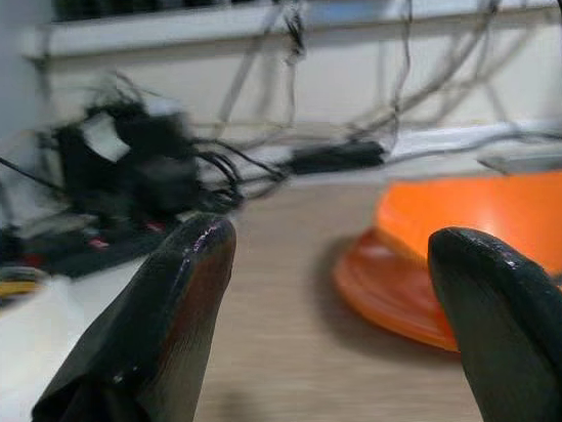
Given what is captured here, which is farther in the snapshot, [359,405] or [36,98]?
[36,98]

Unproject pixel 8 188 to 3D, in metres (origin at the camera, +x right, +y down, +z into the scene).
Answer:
(-0.358, -0.029, 0.558)

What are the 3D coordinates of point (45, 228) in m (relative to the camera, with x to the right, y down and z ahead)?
(-0.291, 0.022, 0.524)

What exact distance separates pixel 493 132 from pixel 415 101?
145 mm

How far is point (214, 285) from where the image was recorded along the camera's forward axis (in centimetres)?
8.9

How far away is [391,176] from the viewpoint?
0.570 m

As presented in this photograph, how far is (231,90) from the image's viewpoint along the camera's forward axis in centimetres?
64.6

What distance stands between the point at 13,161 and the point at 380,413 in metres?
0.549

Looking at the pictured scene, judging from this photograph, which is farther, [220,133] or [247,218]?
[220,133]

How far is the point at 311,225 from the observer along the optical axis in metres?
0.440

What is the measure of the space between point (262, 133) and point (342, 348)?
460 mm

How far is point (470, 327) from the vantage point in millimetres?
83

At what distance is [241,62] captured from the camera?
632 millimetres

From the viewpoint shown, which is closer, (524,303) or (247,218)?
(524,303)

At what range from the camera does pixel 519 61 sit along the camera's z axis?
2.054 feet

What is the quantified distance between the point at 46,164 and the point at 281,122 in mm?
343

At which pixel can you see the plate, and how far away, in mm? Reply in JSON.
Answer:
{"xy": [400, 296], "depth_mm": 251}

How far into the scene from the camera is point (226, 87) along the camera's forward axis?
645mm
